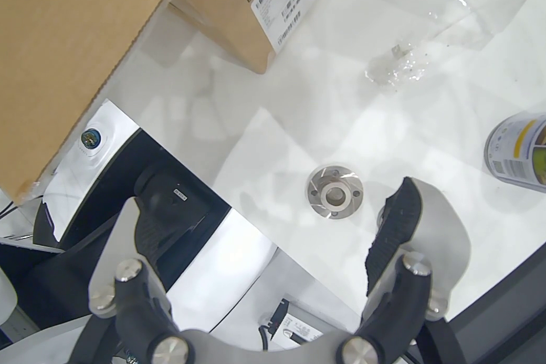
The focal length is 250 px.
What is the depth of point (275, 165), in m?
0.28
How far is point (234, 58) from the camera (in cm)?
26.7
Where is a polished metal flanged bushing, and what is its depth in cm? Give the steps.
Pixel: (334, 191)
Edge pixels: (306, 192), (363, 192)
Size in the image = 363 - 306 = 57 px
True size ≈ 5.8 cm
Depth = focal length · true size / size in the image = 250 · 5.8 / 57 = 25.4 cm
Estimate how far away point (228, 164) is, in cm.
28.8
